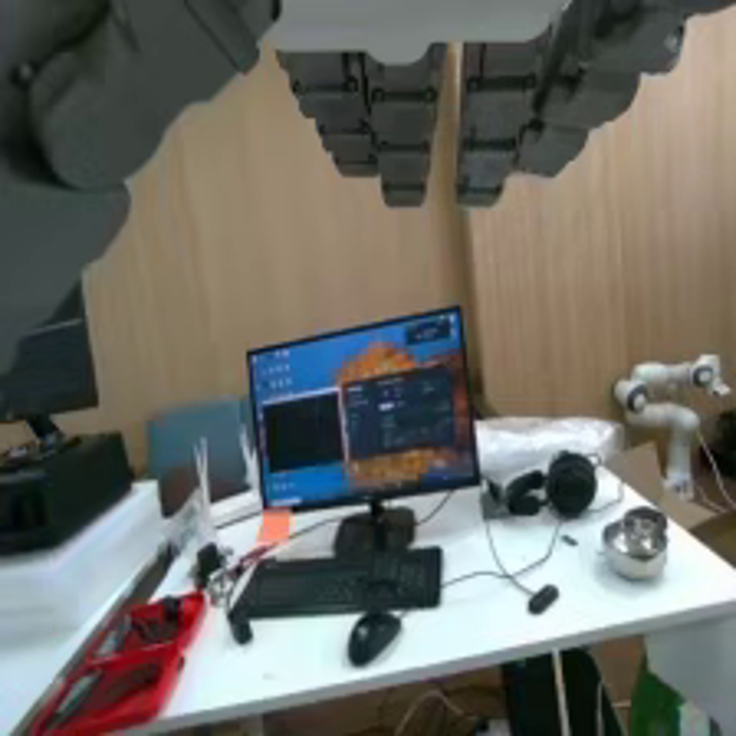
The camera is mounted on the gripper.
I'm curious how long the monitor at 372,415 is.

around 53.5 cm

